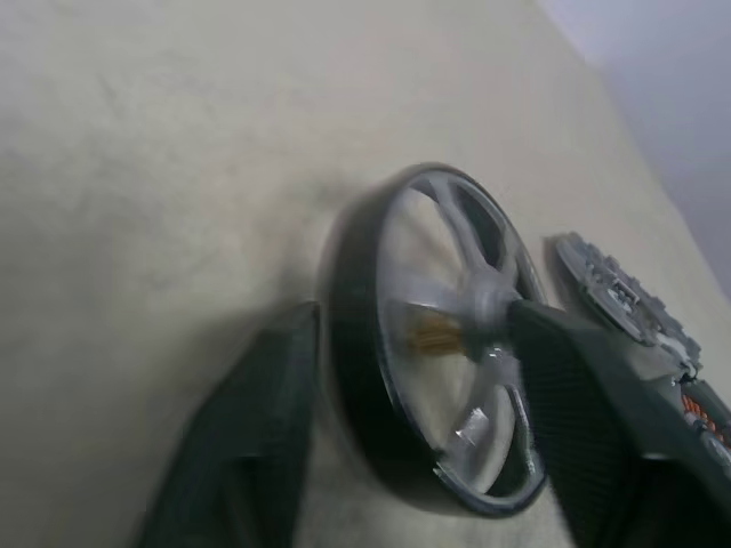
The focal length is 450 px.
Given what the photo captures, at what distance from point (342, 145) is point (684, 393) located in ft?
0.675

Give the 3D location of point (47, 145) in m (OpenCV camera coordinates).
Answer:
(-0.063, -0.026, 0.087)

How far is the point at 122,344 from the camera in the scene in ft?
0.267

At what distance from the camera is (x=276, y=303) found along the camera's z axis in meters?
0.105

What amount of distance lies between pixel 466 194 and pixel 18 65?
0.390 feet

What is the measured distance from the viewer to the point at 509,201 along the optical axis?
9.03 inches

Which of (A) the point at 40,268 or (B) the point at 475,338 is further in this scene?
(B) the point at 475,338

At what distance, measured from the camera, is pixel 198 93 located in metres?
0.117

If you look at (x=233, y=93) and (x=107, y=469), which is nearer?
(x=107, y=469)

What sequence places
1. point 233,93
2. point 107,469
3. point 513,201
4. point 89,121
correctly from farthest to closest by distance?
point 513,201, point 233,93, point 89,121, point 107,469

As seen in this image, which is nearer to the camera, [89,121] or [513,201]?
[89,121]

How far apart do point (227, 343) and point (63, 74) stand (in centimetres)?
6.8

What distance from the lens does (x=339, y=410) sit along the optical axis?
10.0 centimetres

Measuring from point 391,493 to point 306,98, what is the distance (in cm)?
12.0

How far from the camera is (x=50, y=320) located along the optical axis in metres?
0.076

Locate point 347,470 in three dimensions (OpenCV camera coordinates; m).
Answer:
(-0.004, 0.043, 0.098)

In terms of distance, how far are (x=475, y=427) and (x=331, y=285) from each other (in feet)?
0.169

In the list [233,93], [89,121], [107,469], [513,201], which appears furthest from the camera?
[513,201]

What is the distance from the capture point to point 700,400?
8.85 inches

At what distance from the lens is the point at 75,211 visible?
0.086 metres

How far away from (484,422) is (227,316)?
7.2 cm

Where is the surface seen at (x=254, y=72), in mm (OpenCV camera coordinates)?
(-34, -62, 137)

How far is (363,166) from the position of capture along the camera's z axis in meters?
0.151
